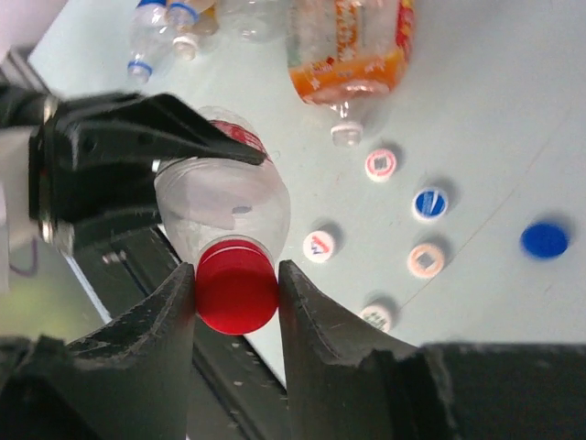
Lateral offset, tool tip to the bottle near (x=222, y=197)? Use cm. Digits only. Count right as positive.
-0.7
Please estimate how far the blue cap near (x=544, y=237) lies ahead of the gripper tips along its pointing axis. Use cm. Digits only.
10.8
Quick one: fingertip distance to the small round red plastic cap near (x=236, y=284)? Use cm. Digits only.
1.4
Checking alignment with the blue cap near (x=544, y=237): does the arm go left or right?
right
